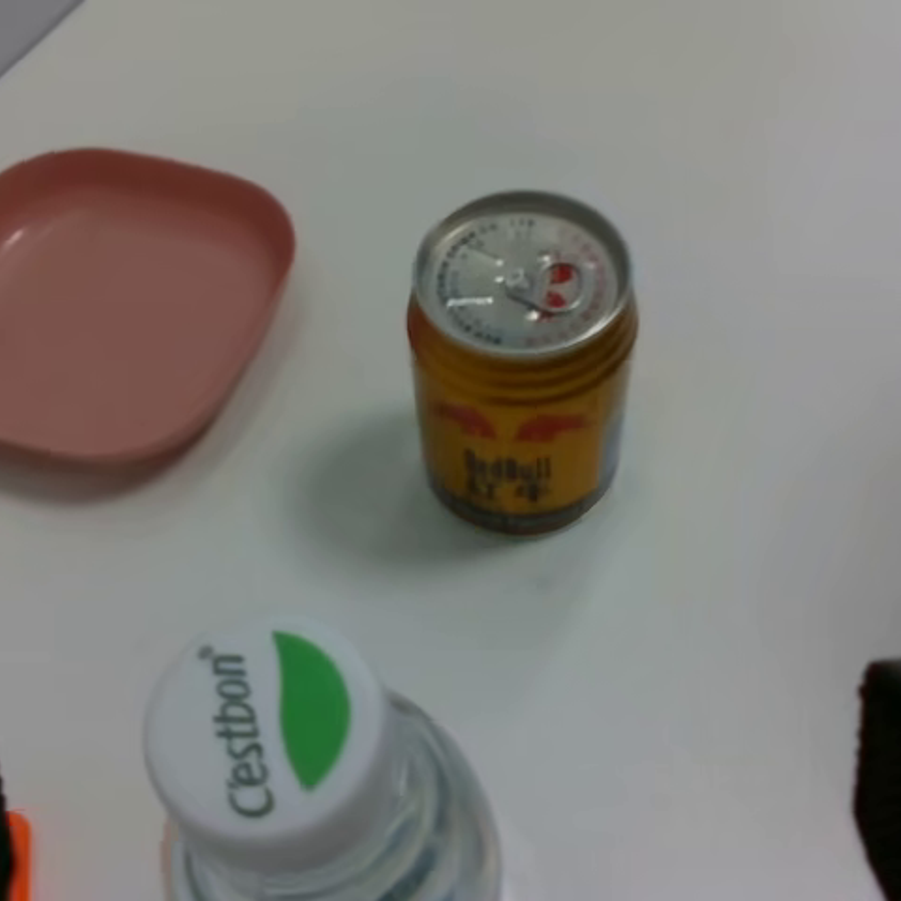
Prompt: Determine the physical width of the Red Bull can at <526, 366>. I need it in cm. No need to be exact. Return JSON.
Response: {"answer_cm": 5}

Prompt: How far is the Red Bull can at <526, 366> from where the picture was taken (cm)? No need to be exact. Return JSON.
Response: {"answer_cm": 27}

